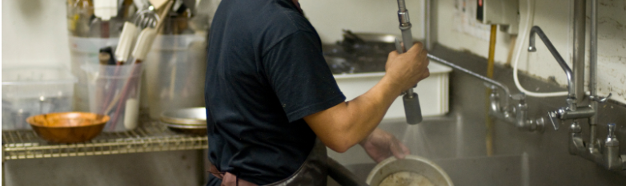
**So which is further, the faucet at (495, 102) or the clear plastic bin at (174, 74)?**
clear plastic bin

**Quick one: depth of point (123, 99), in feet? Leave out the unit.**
9.5

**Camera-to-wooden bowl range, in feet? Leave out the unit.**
8.9

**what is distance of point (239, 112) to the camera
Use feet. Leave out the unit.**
7.0

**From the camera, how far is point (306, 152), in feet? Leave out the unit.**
7.4

